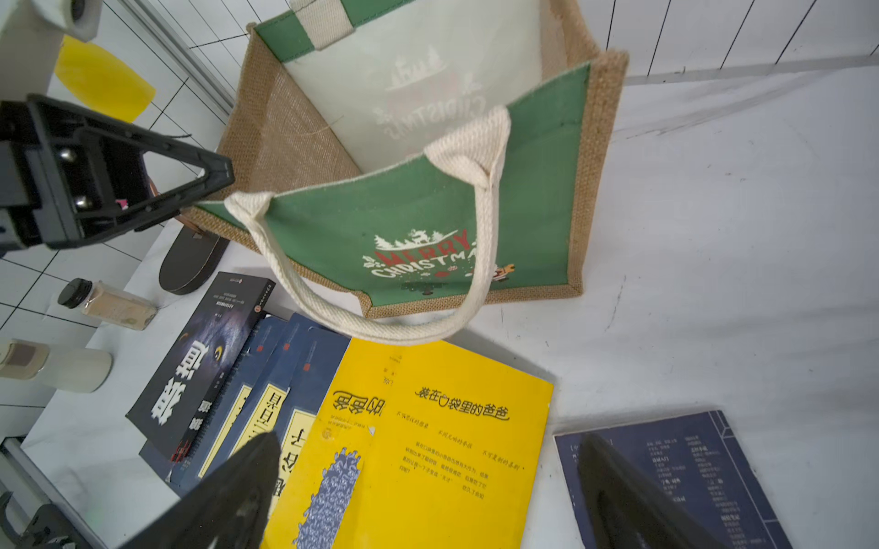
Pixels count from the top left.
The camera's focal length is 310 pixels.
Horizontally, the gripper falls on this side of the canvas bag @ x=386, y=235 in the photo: right
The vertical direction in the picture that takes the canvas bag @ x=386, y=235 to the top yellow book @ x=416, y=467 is down.
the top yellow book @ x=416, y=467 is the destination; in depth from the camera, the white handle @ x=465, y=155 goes farther
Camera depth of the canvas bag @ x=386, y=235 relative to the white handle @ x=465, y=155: farther.
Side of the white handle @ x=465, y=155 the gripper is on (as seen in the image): left
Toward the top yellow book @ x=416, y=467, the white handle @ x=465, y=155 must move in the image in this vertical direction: down.
